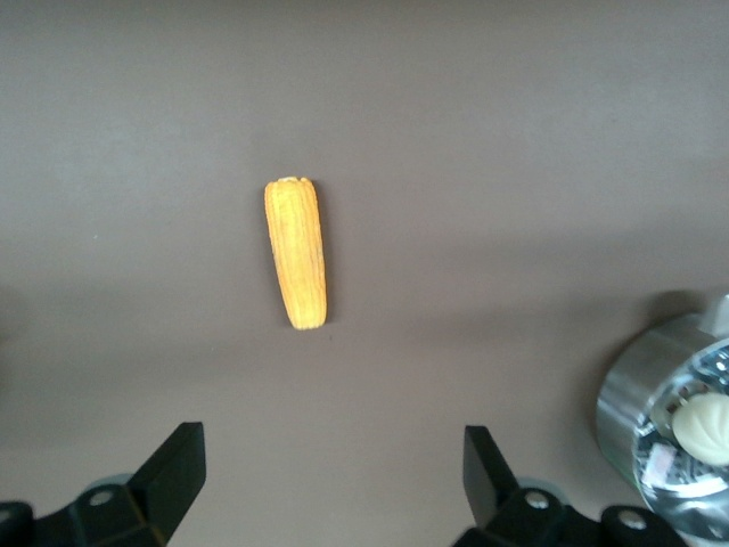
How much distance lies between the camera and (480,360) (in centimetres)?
50.9

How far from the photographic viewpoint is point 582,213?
18.80 inches

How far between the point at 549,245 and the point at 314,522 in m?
0.437

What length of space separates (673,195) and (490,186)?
0.667 feet

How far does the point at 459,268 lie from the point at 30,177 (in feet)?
1.524

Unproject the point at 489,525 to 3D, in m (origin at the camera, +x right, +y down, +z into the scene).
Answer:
(0.027, 0.055, 0.095)

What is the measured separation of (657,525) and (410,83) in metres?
0.432

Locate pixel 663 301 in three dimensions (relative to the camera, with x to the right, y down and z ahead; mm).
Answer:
(339, 30, 500)

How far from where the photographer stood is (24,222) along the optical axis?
0.465 meters

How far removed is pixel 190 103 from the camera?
445 mm

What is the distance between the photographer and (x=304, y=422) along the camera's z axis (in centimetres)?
51.9

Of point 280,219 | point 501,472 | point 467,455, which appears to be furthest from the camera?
point 280,219

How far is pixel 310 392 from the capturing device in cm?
51.1

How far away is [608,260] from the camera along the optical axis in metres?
0.489

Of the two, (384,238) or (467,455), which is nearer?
(467,455)

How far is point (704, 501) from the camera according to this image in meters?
0.537

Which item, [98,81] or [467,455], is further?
[98,81]
